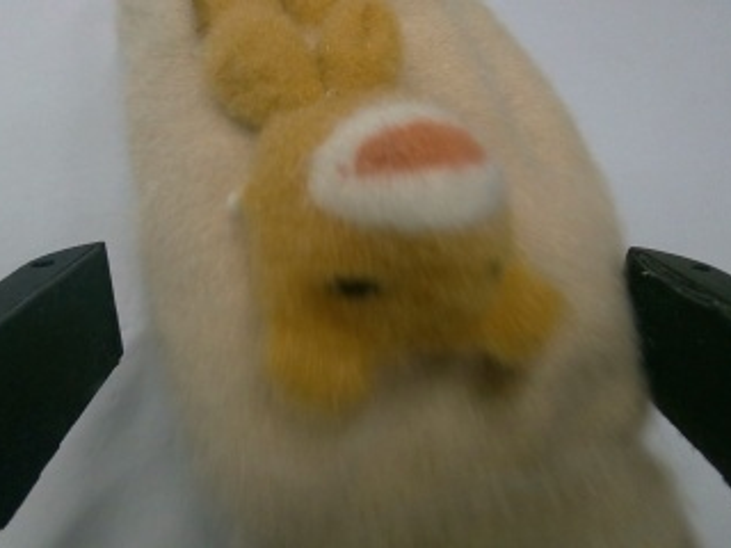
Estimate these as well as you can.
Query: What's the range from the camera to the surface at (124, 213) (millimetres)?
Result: 113
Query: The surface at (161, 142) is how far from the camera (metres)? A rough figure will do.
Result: 0.10
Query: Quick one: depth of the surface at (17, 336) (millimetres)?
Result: 58
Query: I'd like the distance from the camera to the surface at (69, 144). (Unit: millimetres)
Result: 122
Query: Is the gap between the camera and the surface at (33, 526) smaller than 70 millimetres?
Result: No.
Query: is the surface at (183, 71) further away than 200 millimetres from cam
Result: No.
